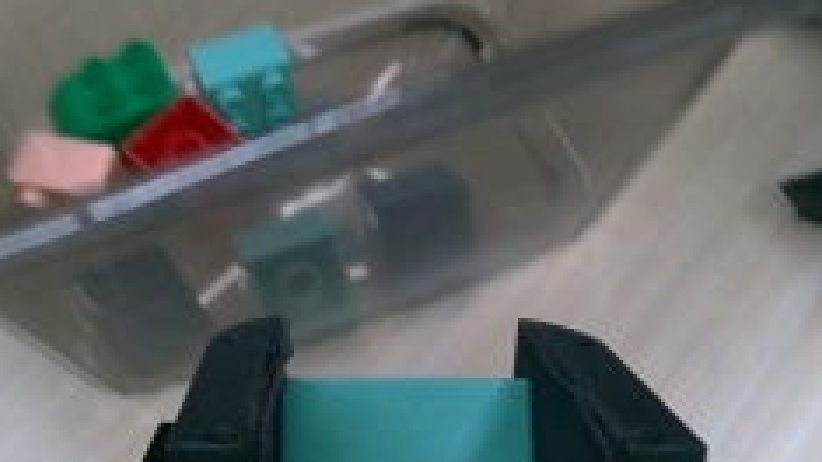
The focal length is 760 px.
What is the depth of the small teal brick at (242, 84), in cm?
27.1
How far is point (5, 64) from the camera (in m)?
0.275
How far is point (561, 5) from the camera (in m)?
0.315
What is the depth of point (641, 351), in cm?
25.7
